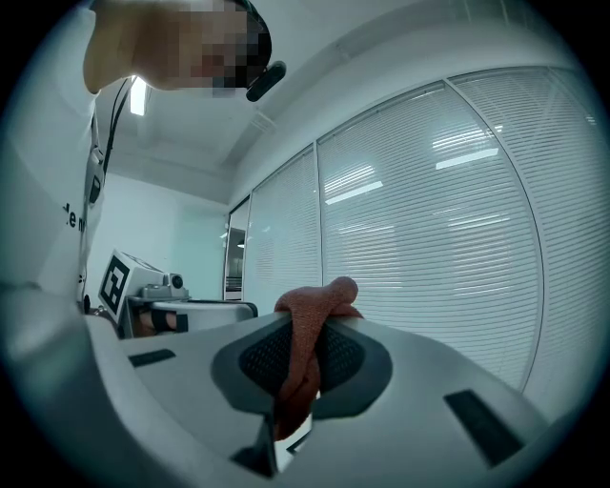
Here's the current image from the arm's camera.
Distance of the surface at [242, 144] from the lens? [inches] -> 83.2
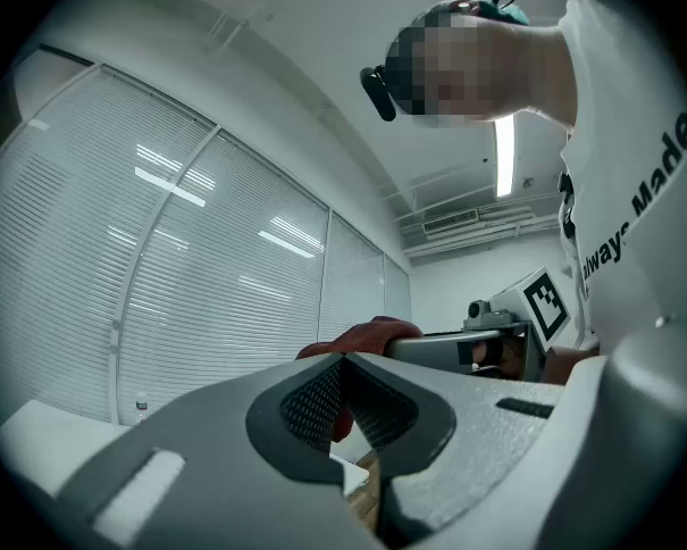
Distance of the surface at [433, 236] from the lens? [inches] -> 107.7
